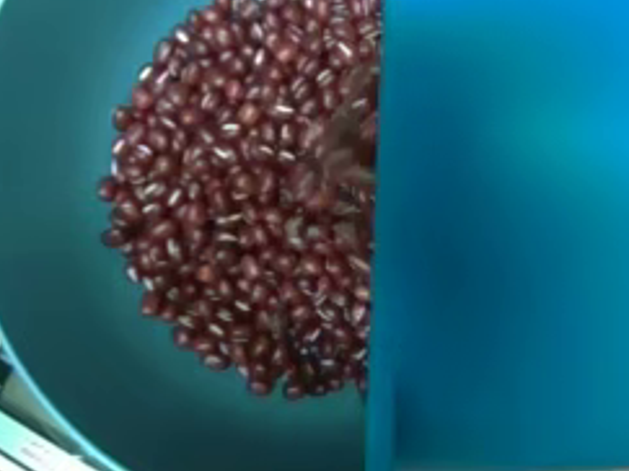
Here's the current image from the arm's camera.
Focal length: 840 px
distance from camera to the bowl @ 29,94?
about 21.7 centimeters

Depth estimate for point 280,216, please.
about 24.1 centimeters

Camera-to-point 267,6 range?
about 24.3 centimeters

Of point 9,34 and point 166,146, which is a longer way from the camera?
point 166,146

How far back from the lens is point 218,348?
about 24.7 centimeters

how far away is point 71,78 from the camera in this shot
about 22.9 centimeters

